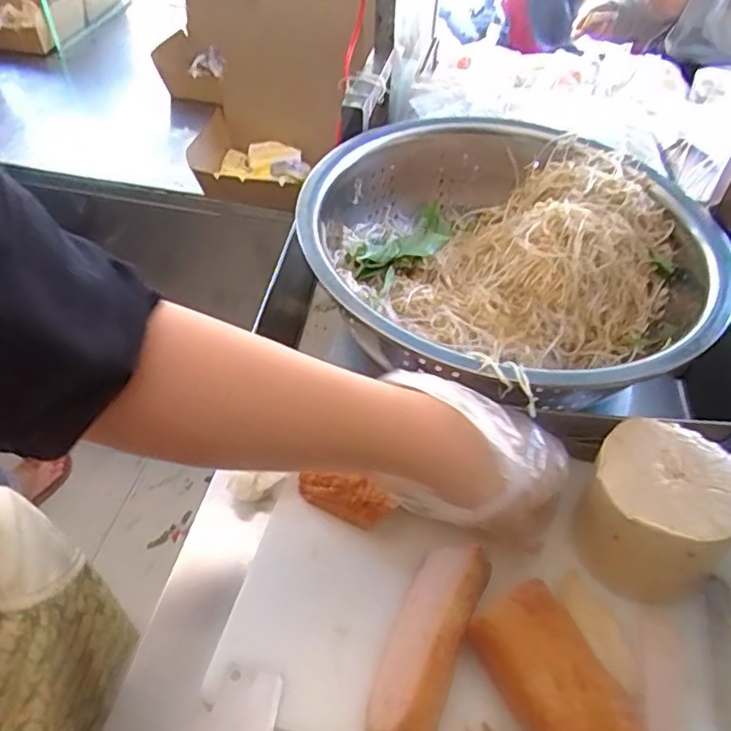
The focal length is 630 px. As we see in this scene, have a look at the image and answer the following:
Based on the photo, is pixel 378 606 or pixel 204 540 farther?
pixel 204 540

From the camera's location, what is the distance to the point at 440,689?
37.4 centimetres

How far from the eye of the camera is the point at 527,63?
39.07 inches

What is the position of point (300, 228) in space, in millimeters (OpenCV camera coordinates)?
(-56, -118, 534)

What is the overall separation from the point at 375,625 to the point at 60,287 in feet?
1.002

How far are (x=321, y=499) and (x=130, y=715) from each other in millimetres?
249

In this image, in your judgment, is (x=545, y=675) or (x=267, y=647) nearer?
(x=545, y=675)

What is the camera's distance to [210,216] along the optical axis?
84.7cm

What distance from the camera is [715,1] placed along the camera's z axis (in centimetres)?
118.9

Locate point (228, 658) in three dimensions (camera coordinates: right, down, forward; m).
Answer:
(-0.092, 0.195, 0.422)

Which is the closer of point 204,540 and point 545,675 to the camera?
point 545,675

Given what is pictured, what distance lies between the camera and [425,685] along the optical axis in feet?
1.234

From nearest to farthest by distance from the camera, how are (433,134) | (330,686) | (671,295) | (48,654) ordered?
(48,654), (330,686), (671,295), (433,134)

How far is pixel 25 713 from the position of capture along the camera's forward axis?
0.311 meters

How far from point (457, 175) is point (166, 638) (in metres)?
0.556

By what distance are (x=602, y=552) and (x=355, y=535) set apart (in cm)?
17.6

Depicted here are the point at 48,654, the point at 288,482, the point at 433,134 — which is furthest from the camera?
the point at 433,134

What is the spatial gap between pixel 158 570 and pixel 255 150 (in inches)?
34.47

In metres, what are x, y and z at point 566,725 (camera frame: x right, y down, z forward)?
(0.113, 0.202, 0.363)

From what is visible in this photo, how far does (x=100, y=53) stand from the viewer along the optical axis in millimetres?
1121

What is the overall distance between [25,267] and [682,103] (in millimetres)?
1000

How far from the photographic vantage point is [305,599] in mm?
448

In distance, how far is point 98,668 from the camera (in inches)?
17.61
